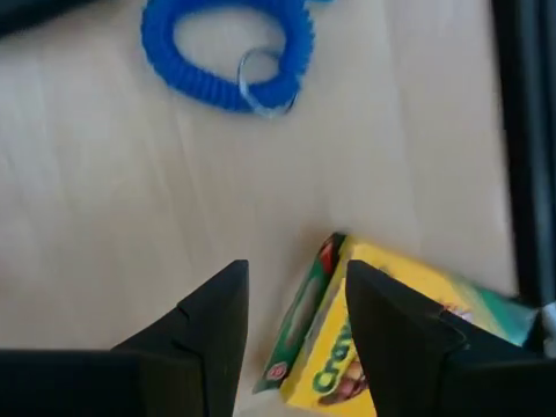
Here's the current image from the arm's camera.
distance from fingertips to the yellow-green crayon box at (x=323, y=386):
7 centimetres
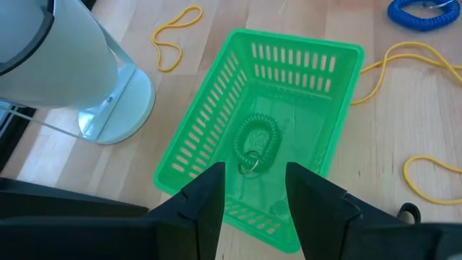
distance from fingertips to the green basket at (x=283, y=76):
14 centimetres
